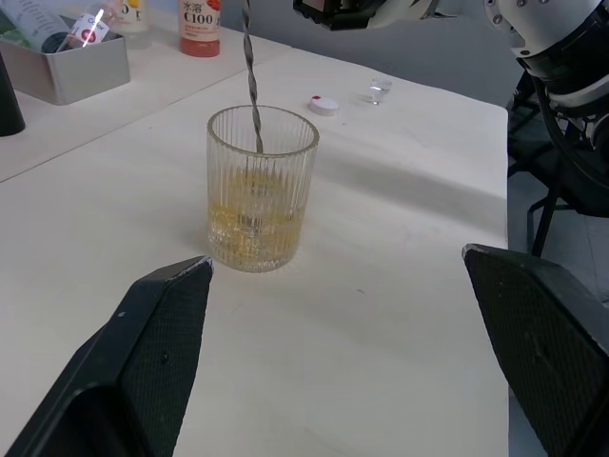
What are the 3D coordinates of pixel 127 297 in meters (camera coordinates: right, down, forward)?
(-0.032, 0.013, 0.070)

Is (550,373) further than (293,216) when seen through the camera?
No

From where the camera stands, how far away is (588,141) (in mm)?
278

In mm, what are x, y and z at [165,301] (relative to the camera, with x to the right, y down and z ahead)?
(-26, 14, 71)

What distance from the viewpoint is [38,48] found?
424 millimetres

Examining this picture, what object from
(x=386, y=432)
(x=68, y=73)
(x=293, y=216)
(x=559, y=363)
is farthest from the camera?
(x=68, y=73)

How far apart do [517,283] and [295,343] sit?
0.17 meters

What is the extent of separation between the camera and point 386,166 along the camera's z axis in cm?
41.1

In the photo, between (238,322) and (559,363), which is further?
(238,322)

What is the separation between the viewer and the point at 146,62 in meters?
0.53

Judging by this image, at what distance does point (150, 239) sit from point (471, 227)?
0.28m

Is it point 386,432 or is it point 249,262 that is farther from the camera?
point 249,262

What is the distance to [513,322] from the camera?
0.258ft

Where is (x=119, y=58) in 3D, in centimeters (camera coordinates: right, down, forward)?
(-21.7, -20.2, 44.4)

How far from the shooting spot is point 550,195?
1197 millimetres

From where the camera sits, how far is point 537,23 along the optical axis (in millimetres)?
241

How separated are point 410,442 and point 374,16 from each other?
23.5 centimetres

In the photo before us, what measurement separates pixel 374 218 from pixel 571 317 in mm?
275

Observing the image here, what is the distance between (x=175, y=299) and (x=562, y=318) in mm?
71

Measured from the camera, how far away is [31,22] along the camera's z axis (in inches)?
16.60

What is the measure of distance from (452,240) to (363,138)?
0.18 meters

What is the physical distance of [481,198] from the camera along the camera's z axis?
0.39 metres

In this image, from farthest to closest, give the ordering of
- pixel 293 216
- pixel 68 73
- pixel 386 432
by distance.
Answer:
pixel 68 73
pixel 293 216
pixel 386 432
